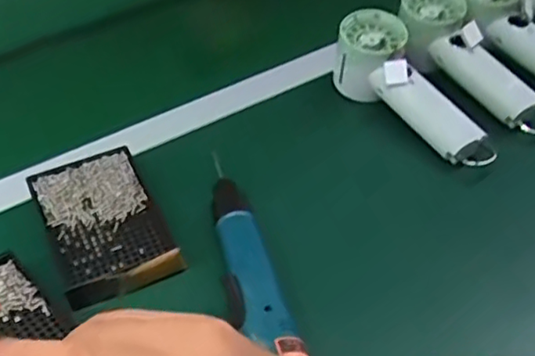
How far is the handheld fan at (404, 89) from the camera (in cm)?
56.7
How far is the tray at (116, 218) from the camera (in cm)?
49.0
